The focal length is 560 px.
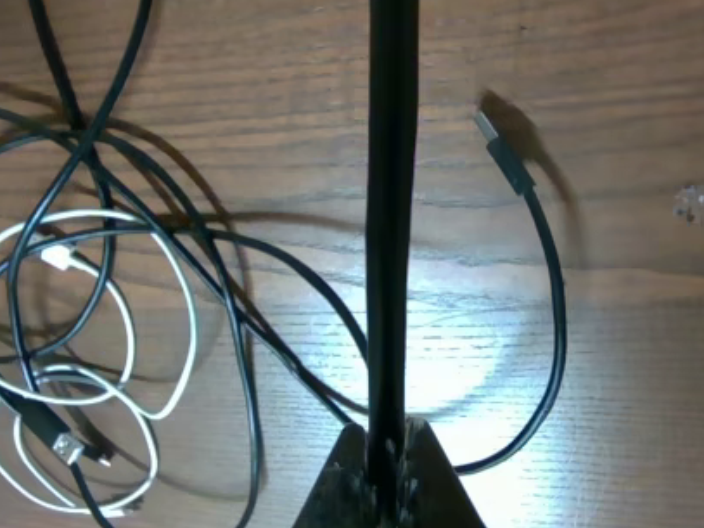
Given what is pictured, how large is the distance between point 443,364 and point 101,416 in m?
0.207

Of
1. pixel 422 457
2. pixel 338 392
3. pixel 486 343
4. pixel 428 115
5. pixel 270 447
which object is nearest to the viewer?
pixel 422 457

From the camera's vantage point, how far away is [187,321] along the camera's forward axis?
0.964ft

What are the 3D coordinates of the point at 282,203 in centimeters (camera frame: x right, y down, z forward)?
(-3.1, -2.7, 25.7)

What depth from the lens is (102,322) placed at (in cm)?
30.9

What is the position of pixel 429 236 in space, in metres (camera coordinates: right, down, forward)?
(0.034, -0.012, 0.244)

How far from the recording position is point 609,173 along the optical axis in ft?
0.710

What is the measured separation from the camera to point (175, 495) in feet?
1.114

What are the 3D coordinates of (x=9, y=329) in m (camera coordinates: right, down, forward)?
(-0.196, 0.038, 0.328)

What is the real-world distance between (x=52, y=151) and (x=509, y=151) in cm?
21.7

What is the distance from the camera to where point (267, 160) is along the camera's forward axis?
252mm

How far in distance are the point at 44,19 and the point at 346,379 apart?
8.49 inches

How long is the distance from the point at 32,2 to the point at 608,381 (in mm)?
306

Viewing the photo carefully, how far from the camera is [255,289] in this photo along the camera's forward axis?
0.276 meters

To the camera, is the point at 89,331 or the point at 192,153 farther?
the point at 89,331

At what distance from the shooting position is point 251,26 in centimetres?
23.4

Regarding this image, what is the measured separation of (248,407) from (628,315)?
191 millimetres

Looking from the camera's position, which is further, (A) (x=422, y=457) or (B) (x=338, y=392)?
(B) (x=338, y=392)

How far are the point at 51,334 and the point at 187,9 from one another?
0.196 meters

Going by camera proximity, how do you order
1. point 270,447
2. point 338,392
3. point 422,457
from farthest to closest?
point 270,447, point 338,392, point 422,457

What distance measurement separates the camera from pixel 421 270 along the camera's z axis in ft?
0.823

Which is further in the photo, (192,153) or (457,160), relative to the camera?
(192,153)

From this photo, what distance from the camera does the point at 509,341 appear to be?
0.251 m
